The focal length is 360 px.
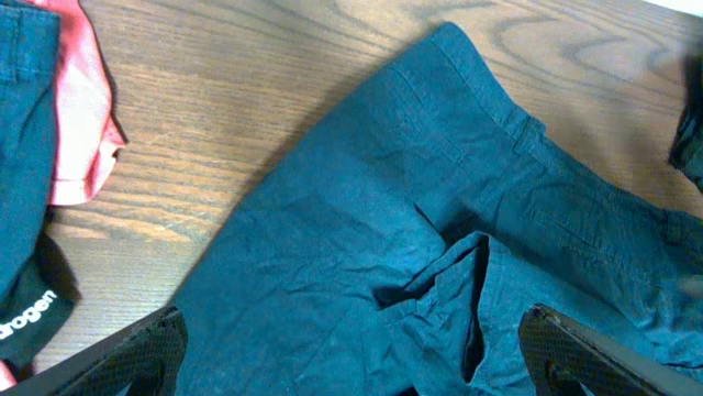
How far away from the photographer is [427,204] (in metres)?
0.343

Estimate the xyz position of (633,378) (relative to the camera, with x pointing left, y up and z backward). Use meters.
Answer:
(-0.048, -0.031, -0.060)

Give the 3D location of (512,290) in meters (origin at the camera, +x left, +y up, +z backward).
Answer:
(-0.132, -0.077, -0.296)

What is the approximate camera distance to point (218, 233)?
297 mm

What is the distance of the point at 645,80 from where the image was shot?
46.4 cm

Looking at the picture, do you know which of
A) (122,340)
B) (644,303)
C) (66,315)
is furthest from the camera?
(644,303)

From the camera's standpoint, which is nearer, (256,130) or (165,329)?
(165,329)

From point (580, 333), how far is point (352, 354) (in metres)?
0.262

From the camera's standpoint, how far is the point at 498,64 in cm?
40.0

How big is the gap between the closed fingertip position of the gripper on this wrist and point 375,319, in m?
0.232

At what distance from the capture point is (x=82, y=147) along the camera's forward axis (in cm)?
25.8

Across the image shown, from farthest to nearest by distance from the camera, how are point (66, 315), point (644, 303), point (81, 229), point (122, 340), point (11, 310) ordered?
point (644, 303) > point (81, 229) > point (66, 315) > point (11, 310) > point (122, 340)

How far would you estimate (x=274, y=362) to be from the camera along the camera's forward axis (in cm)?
29.4

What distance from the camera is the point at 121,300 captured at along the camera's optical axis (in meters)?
0.272

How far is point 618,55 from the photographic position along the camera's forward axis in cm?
45.7

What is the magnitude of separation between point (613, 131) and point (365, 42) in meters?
0.329

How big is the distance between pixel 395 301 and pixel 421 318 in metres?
0.025

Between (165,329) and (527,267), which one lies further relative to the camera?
(527,267)

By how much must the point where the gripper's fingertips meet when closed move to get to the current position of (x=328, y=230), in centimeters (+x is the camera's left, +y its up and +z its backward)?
(2.1, 0.7, -21.0)

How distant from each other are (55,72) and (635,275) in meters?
0.556

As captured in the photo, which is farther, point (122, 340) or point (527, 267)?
point (527, 267)

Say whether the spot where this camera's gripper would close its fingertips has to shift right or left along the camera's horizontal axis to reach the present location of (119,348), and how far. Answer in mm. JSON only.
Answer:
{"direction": "left", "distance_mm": 45}

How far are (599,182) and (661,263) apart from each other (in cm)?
10.9

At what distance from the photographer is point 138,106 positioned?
0.958 ft

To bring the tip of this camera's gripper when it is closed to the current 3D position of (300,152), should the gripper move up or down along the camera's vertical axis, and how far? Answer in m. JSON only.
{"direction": "up", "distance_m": 0.073}

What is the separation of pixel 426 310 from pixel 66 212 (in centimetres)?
29.4

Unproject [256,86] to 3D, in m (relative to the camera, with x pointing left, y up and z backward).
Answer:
(0.089, 0.101, -0.321)
